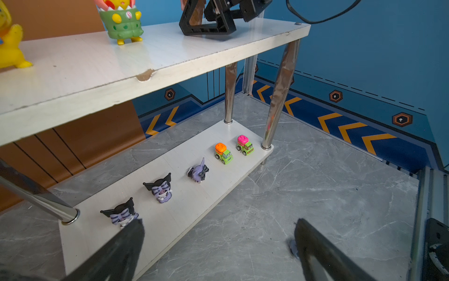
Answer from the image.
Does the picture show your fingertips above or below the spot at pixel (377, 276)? Above.
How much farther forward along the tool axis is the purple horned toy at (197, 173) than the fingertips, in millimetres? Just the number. 220
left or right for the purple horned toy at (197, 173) left
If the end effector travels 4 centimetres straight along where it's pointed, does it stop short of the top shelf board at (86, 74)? Yes.
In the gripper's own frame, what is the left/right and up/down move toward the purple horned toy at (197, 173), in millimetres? left by 51, down by 138
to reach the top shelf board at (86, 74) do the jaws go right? No.
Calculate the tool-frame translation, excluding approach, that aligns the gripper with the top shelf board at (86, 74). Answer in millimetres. left by 103, up by 74
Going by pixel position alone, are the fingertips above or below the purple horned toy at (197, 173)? Below.
